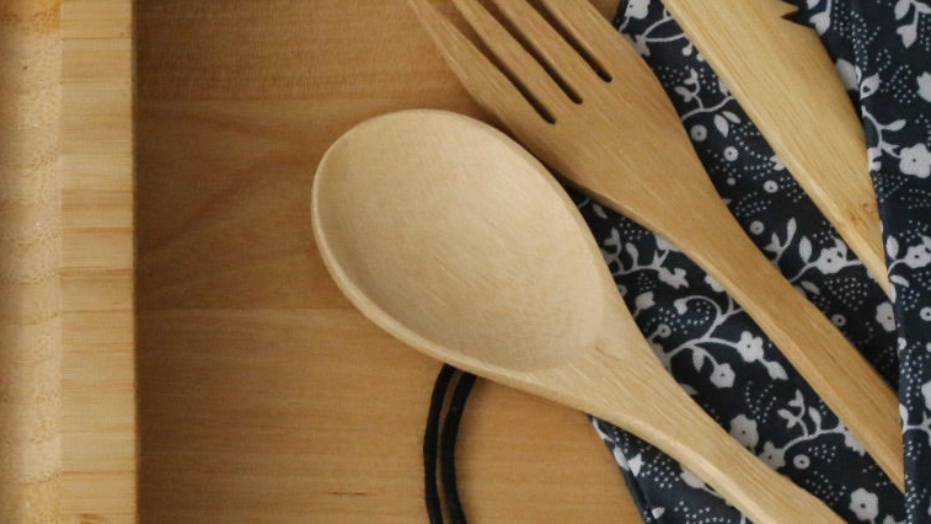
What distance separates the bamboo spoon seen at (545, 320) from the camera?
roughly 0.376 metres
